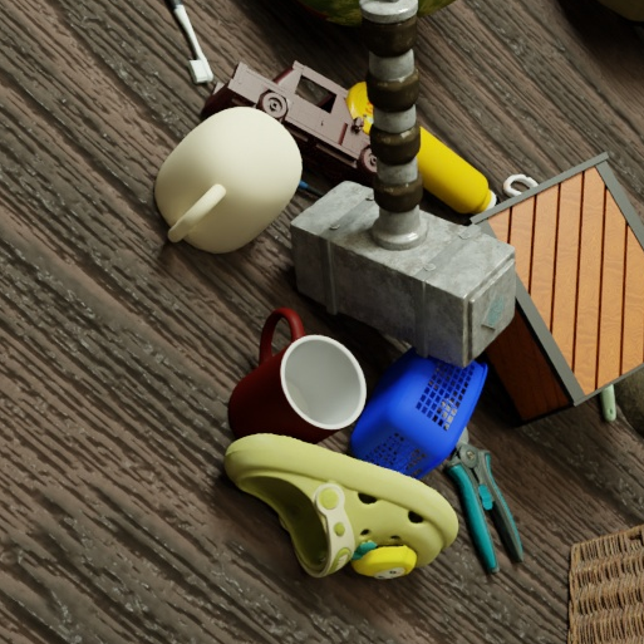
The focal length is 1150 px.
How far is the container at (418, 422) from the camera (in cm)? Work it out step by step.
Edge pixels: (472, 361), (414, 478)
Real span across the line of sight ≈ 10.5 cm
Span in the image = √((472 − 414)² + (478 − 361)²) = 131 px
Distance = focal length × real span / span in the image = 1150 × 10.5 / 131 = 92.2 cm
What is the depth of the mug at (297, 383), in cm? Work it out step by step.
Edge pixels: (229, 399), (366, 399)
Real span across the line of sight ≈ 10.4 cm
Span in the image = 366 − 229 = 137 px
Distance = focal length × real span / span in the image = 1150 × 10.4 / 137 = 87.3 cm
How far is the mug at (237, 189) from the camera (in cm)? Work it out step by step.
Edge pixels: (282, 124), (168, 239)
Real span across the line of sight ≈ 12.8 cm
Span in the image = √((282 − 168)² + (239 − 124)²) = 162 px
Distance = focal length × real span / span in the image = 1150 × 12.8 / 162 = 90.9 cm
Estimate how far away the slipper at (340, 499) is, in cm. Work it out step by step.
Edge pixels: (223, 461), (456, 538)
Real span across the line of sight ≈ 18.0 cm
Span in the image = √((456 − 223)² + (538 − 461)²) = 245 px
Distance = focal length × real span / span in the image = 1150 × 18.0 / 245 = 84.5 cm
